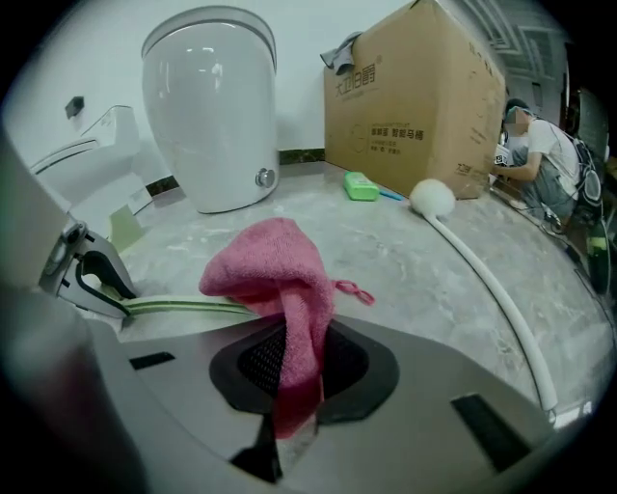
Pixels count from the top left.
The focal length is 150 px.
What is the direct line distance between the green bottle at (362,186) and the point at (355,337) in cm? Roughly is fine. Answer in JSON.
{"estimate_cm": 36}

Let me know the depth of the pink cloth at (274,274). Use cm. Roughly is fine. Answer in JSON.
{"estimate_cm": 9}

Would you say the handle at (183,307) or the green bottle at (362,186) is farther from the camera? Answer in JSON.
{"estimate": "green bottle"}

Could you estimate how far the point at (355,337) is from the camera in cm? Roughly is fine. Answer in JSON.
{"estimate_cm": 7}

